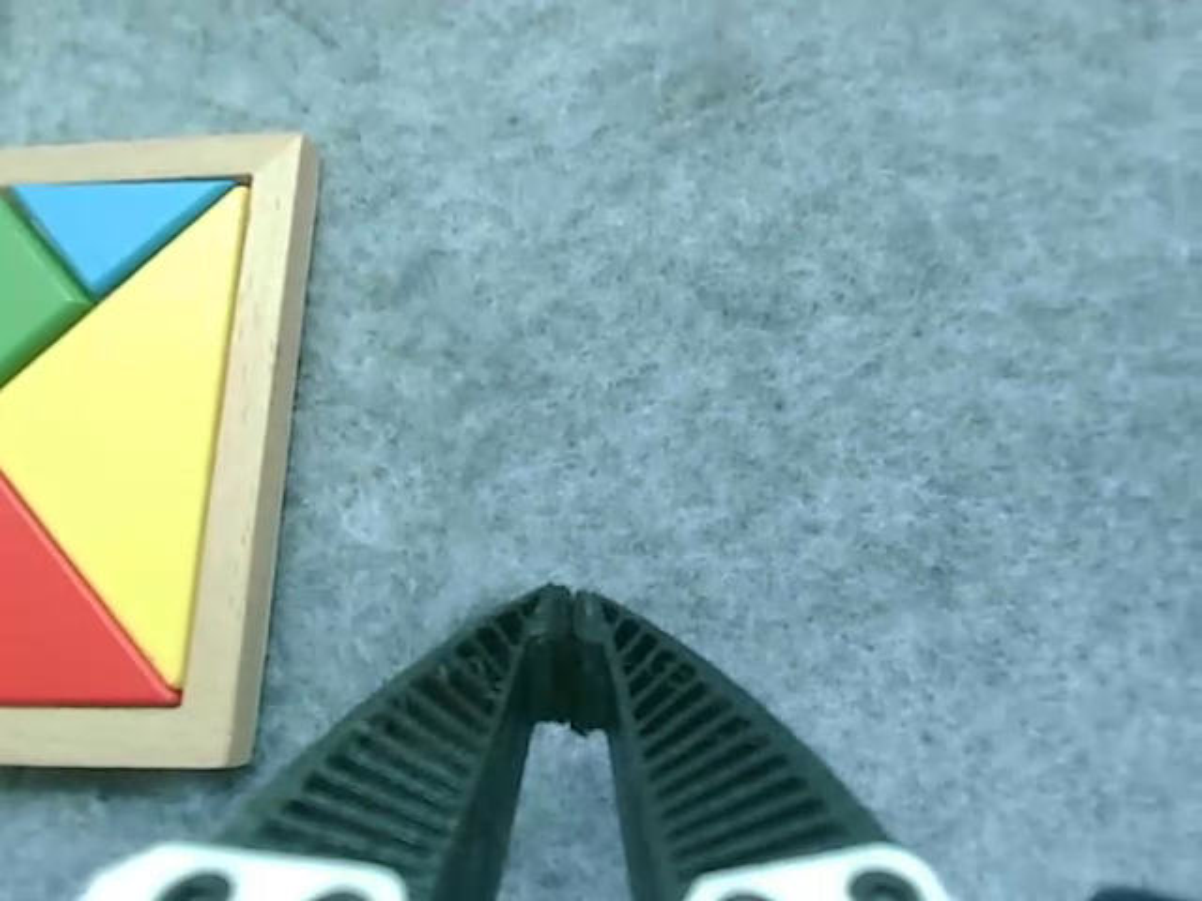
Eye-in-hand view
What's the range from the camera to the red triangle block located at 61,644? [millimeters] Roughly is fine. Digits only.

143

